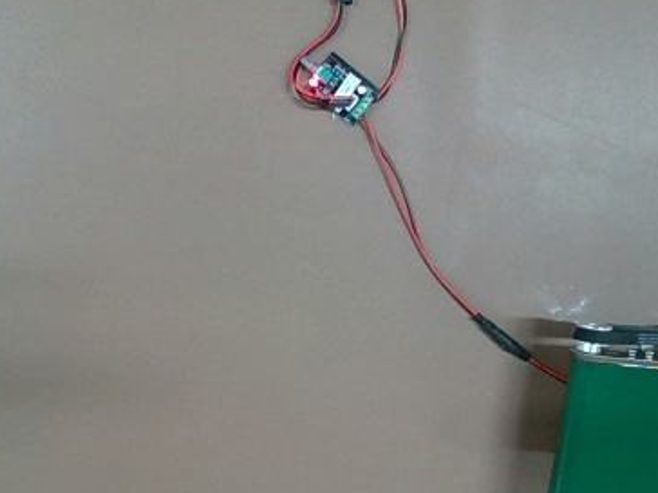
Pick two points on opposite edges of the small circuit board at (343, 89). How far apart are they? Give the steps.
Actual size: about 4.9 cm
Edges: (320, 66), (364, 110)
Size in the image = sqrt((364 - 320)^2 + (110 - 66)^2) = 62 px
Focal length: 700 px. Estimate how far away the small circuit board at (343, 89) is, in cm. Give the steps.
Depth = focal length * actual size / size in the image = 700 * 4.9 / 62 = 55.3 cm
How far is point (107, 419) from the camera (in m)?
0.600
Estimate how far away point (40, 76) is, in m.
0.550
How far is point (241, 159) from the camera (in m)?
0.565
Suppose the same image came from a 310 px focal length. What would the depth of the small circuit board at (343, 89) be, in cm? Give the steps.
Depth = focal length * actual size / size in the image = 310 * 4.9 / 62 = 24.5 cm
